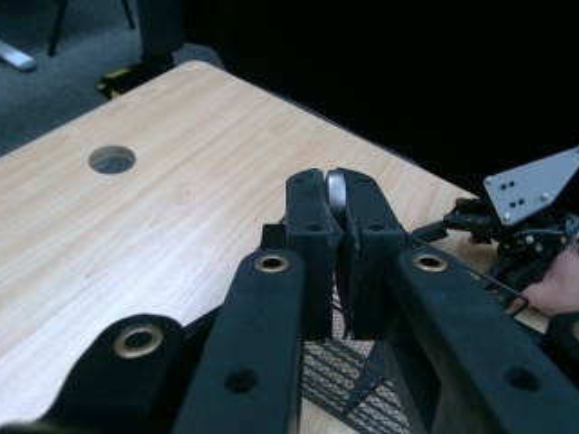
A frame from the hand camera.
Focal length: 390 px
Estimate depth: the point at column 104, row 317.
[1] 16.4 centimetres [2] 8.1 centimetres [3] 33.3 centimetres [4] 4.0 centimetres
Answer: 3
Estimate depth: the point at column 75, row 272.
[1] 57.9 centimetres [2] 35.5 centimetres
Answer: 2
Estimate depth: the point at column 118, row 80.
[1] 86.7 centimetres [2] 160.0 centimetres
Answer: 2
Estimate depth: the point at column 35, row 87.
[1] 81.0 centimetres [2] 154.2 centimetres
Answer: 2
Estimate depth: the point at column 8, row 24.
[1] 180.3 centimetres [2] 355.7 centimetres
Answer: 1
Estimate depth: the point at column 292, row 167.
[1] 6.7 centimetres [2] 13.1 centimetres [3] 25.6 centimetres [4] 49.8 centimetres
Answer: 4
